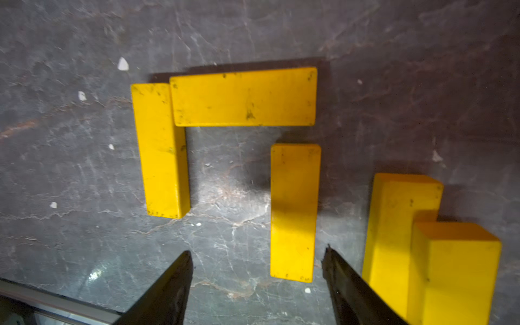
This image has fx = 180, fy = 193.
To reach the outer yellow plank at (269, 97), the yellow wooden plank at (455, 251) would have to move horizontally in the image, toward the left.
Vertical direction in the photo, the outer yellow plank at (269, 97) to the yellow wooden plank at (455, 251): down.
